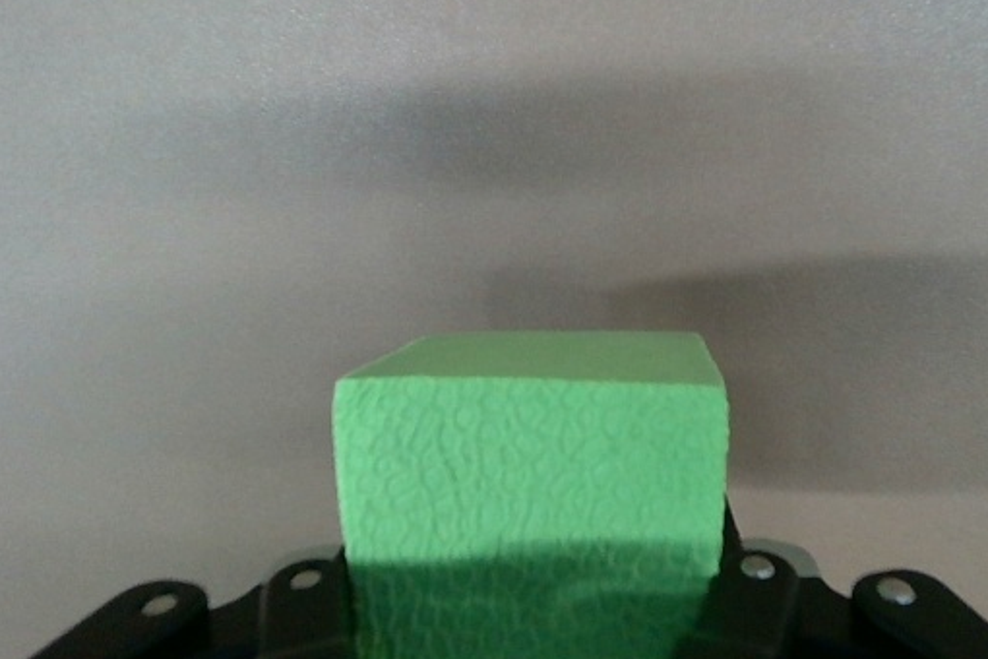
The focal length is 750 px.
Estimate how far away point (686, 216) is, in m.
0.204
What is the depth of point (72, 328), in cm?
26.5
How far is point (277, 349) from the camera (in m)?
0.246
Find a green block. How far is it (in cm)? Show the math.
Position in the image: (533, 477)
Edge pixels: (341, 508), (723, 508)
Span in the image = 723 - 341 = 382 px
Real span: about 5.8 cm
Distance = focal length * real span / span in the image = 750 * 5.8 / 382 = 11.4 cm
